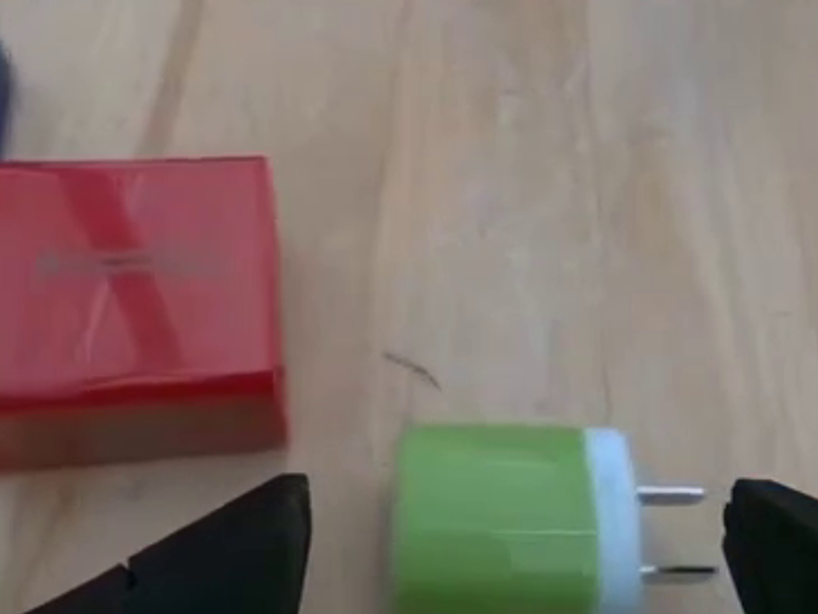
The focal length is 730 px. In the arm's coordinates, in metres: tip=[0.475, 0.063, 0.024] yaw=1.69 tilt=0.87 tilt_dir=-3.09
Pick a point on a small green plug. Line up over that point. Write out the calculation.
Small green plug: pixel (505, 527)
Where the gripper would land: (514, 504)
Offset right in the image ≈ -0.002 m
Offset up in the image ≈ -0.005 m
Image right, in the arm's axes = (cos(yaw), sin(yaw)) = (cos(1.69), sin(1.69)) = (-0.119, 0.993)
Image up, in the arm's axes = (-sin(yaw), cos(yaw)) = (-0.993, -0.119)
Move = offset right × image right + offset up × image up = -0.002 × (-0.119, 0.993) + (-0.005) × (-0.993, -0.119) = (0.005, -0.001) m
Goal = tip + move = (0.475, 0.063) + (0.005, -0.001) = (0.480, 0.062) m
Length of the move = √(0.005² + (-0.001)²) = 0.005 m
Lined up to begin with (within 0.02 m)? 0.005 < 0.02, so yes
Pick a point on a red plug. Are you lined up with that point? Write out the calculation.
Red plug: pixel (81, 308)
Where the gripper would land: (514, 504)
Offset right in the image ≈ -0.065 m
Offset up in the image ≈ 0.024 m
Image right, in the arm's axes = (cos(yaw), sin(yaw)) = (cos(1.69), sin(1.69)) = (-0.119, 0.993)
Image up, in the arm's axes = (-sin(yaw), cos(yaw)) = (-0.993, -0.119)
Move = offset right × image right + offset up × image up = -0.065 × (-0.119, 0.993) + 0.024 × (-0.993, -0.119) = (-0.016, -0.067) m
Goal = tip + move = (0.475, 0.063) + (-0.016, -0.067) = (0.459, -0.004) m
Length of the move = √((-0.016)² + (-0.067)²) = 0.069 m
Lined up (within 0.02 m)? 0.069 ≥ 0.02, so no
